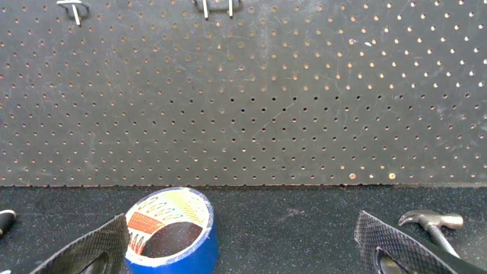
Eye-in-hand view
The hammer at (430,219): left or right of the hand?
right
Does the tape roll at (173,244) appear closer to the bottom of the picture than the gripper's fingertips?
yes
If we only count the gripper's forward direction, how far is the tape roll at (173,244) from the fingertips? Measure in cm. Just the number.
10.3
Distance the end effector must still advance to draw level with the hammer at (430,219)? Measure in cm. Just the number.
12.1
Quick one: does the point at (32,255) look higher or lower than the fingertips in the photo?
lower
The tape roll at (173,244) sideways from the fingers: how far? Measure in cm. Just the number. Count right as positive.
-7.5
